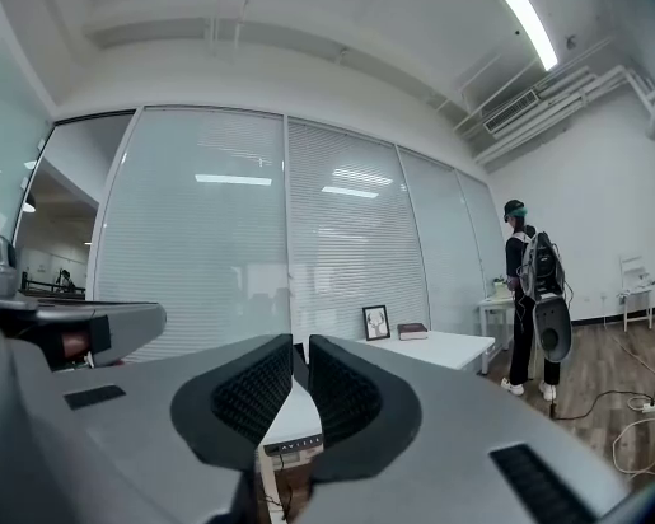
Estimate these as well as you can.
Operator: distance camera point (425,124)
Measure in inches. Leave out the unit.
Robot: 83.3
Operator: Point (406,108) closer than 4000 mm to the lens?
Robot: yes
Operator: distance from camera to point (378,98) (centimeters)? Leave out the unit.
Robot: 180.7
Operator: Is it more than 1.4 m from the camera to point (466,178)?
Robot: yes
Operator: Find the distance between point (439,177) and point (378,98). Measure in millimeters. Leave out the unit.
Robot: 1161
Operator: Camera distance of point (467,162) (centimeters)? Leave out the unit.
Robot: 240.4
